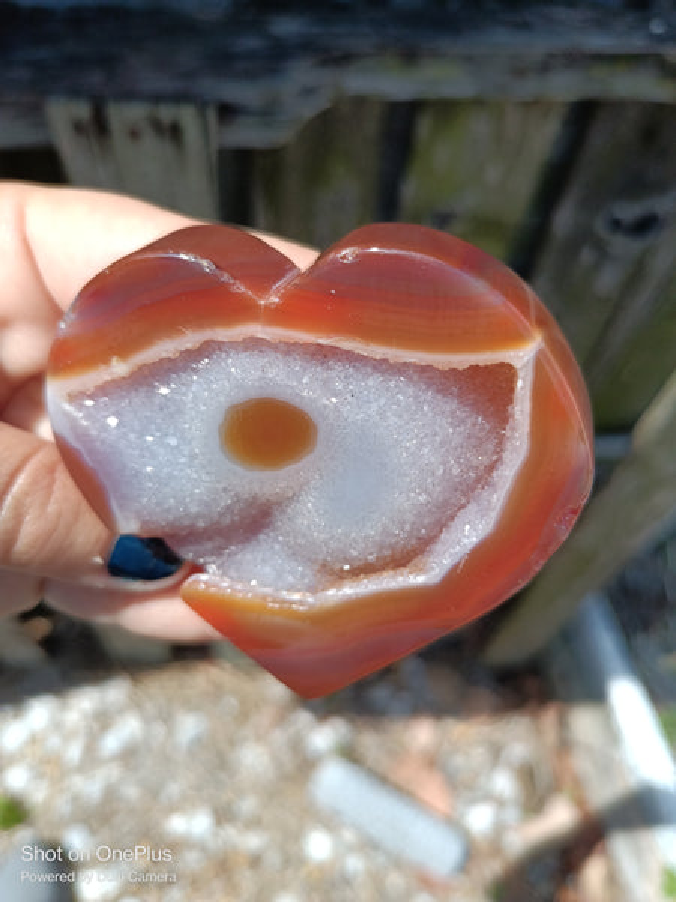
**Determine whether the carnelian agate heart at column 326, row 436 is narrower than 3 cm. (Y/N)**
N

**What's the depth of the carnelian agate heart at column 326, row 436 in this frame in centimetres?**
approx. 17.2 cm

